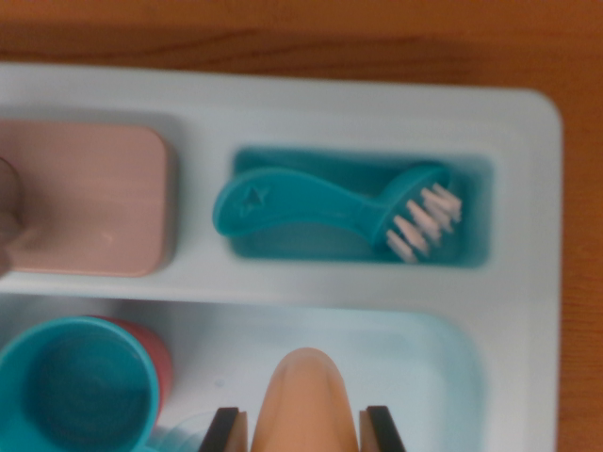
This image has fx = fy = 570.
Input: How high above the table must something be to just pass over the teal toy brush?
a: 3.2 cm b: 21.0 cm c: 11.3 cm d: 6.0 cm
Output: c: 11.3 cm
